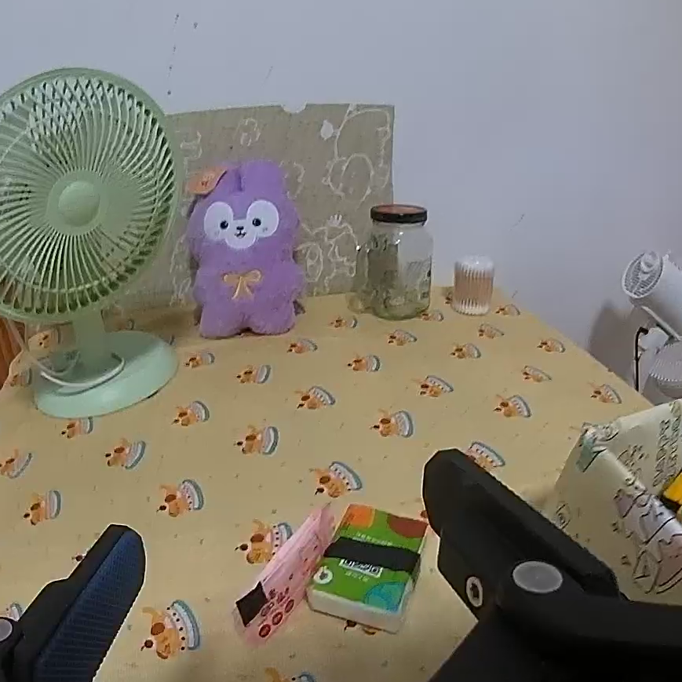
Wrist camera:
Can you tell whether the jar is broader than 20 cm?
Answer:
nope
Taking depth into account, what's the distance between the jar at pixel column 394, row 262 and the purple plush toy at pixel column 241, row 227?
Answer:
19.2 cm
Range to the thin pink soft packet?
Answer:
23.6 cm
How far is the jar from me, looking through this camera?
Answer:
58.1 cm
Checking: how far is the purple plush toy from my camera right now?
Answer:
54.2 cm
